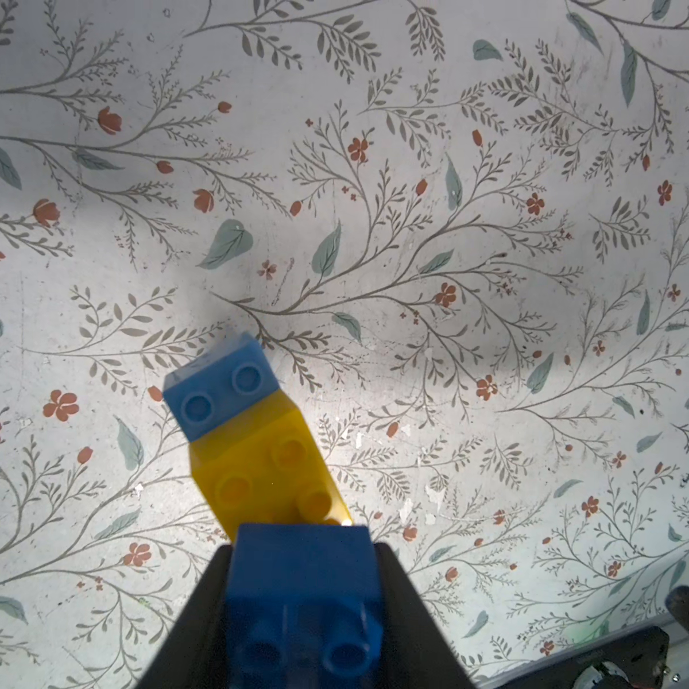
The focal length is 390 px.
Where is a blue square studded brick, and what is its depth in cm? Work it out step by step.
Location: (217, 386)
Edges: (172, 412), (266, 360)
Apparent size = sqrt((266 - 172)^2 + (412 - 360)^2) = 107 px
True size: about 3.0 cm
Distance from the camera = focal length * true size / apparent size = 390 * 3.0 / 107 = 10.9 cm
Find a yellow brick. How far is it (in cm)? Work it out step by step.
Location: (263, 479)
Edges: (211, 507), (320, 454)
Apparent size = sqrt((320 - 211)^2 + (507 - 454)^2) = 121 px
True size: about 3.0 cm
Distance from the camera = focal length * true size / apparent size = 390 * 3.0 / 121 = 9.7 cm
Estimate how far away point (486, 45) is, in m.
0.243
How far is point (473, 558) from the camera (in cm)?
30.8
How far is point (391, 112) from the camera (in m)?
0.233
